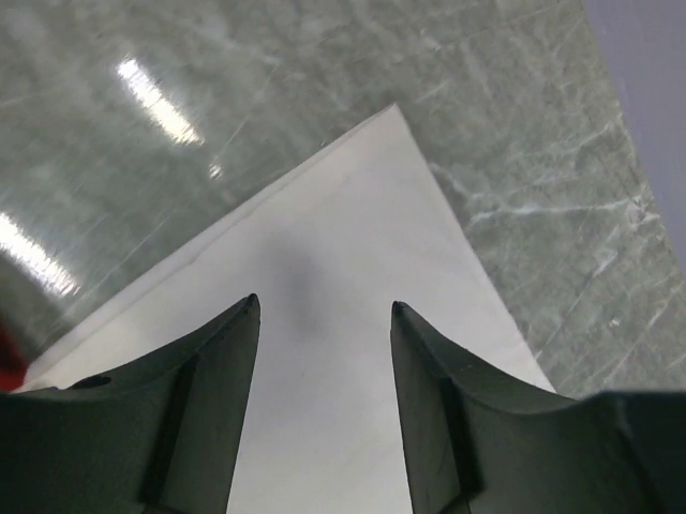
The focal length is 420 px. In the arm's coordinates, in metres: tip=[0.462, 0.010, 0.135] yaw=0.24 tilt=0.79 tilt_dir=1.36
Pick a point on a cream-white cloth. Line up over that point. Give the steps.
Cream-white cloth: pixel (356, 232)
Where the gripper would land: (255, 256)
Error right in the image ≈ 0.066 m
Error up in the image ≈ 0.012 m
Image right, in the arm's axes = (cos(yaw), sin(yaw)) = (cos(0.24), sin(0.24)) = (0.971, 0.238)
Image up, in the arm's axes = (-sin(yaw), cos(yaw)) = (-0.238, 0.971)
Move = error right · image right + error up · image up = 0.066 · (0.971, 0.238) + 0.012 · (-0.238, 0.971) = (0.061, 0.027) m
New position = tip + move = (0.462, 0.010) + (0.061, 0.027) = (0.523, 0.037) m
Distance to move = √(0.061² + 0.027²) = 0.067 m
Lined up before moving (within 0.02 m)? 0.067 ≥ 0.02, so no
